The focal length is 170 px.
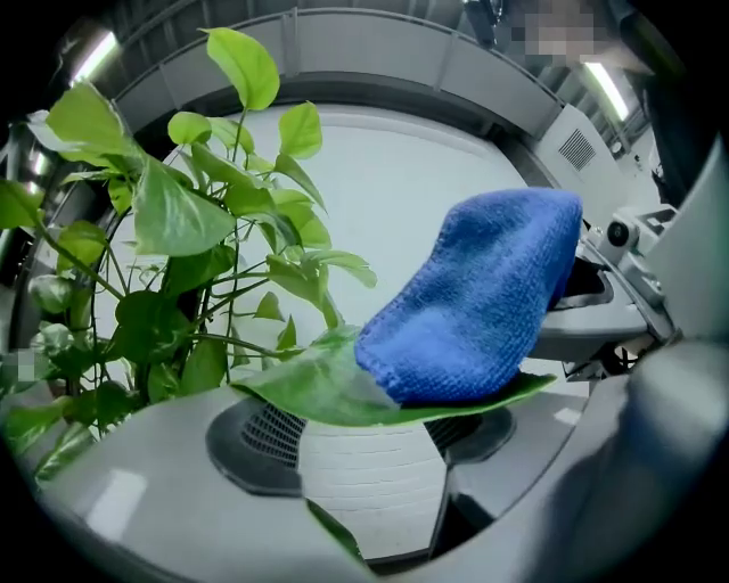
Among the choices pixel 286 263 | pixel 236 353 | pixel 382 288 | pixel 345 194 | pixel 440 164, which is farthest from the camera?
pixel 440 164

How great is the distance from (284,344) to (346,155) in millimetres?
1066

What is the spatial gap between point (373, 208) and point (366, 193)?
110mm

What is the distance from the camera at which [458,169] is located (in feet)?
3.203

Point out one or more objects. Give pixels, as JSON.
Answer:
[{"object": "cloth", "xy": [480, 302]}]

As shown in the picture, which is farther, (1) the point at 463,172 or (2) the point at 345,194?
(1) the point at 463,172

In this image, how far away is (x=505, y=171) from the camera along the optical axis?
1.148m

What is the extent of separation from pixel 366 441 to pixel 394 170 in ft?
4.080

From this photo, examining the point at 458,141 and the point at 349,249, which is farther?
the point at 458,141

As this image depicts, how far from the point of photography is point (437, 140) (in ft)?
3.536

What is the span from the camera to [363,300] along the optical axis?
1.920ft

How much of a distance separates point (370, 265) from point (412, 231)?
0.864 feet

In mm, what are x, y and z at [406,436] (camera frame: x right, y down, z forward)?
(141, 482, 452)

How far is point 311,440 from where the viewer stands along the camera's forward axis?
0.421 metres

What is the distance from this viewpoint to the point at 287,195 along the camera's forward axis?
345 millimetres

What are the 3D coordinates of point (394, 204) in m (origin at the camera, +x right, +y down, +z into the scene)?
(0.150, -0.403, 0.756)

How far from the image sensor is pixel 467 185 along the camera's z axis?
0.917 m

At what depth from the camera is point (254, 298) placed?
1.756ft
